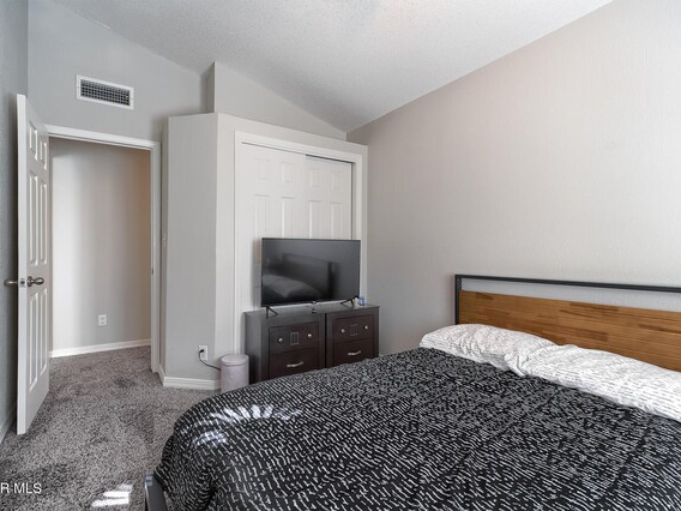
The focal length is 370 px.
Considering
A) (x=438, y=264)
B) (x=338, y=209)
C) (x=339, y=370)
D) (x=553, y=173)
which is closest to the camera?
(x=339, y=370)

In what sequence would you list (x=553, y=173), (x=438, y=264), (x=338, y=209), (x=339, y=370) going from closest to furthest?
(x=339, y=370) < (x=553, y=173) < (x=438, y=264) < (x=338, y=209)

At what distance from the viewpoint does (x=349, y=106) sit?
3570 millimetres

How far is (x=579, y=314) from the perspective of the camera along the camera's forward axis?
211cm

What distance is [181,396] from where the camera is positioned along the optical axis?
9.47ft

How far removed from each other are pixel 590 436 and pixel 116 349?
14.6 feet

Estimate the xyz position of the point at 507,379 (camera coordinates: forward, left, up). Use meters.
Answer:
(1.75, -0.79, -0.58)

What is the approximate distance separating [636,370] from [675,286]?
0.53 meters

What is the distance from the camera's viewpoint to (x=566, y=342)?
84.9 inches

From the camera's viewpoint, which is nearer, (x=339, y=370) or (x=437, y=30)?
(x=339, y=370)

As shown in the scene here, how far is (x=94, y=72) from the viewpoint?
318 cm

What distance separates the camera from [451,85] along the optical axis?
291 centimetres

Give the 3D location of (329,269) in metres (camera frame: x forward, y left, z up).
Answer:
(3.32, 0.10, -0.12)

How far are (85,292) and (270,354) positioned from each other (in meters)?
2.56

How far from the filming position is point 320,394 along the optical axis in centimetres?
153

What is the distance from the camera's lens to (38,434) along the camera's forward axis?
7.40 feet

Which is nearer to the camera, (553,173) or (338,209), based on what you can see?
(553,173)

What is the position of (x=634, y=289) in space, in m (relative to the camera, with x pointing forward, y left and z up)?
(1.89, -1.50, -0.17)

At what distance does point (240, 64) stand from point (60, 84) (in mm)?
1458

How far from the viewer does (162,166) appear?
338 cm

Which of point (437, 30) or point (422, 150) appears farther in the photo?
point (422, 150)

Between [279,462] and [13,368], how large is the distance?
2424mm

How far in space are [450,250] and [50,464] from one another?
2803 millimetres
